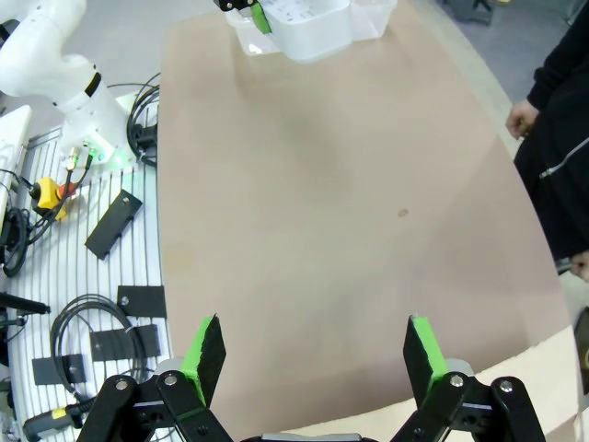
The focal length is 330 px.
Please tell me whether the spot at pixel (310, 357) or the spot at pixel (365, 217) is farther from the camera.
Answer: The spot at pixel (365, 217).
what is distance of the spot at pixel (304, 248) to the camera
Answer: Roughly 17.9 in.
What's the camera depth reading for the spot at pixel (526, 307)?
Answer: Roughly 15.9 in.
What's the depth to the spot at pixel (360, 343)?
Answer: Roughly 16.0 in.
